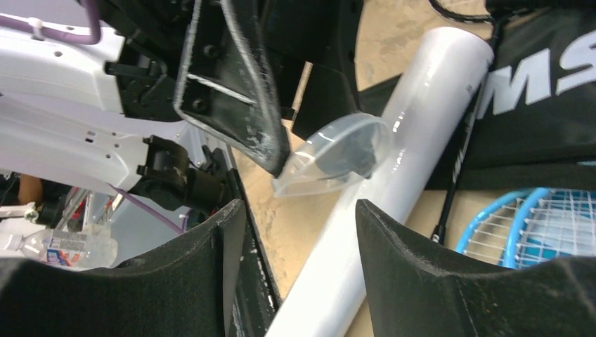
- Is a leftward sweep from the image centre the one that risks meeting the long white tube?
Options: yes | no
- no
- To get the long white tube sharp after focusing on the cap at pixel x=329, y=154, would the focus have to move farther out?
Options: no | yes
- yes
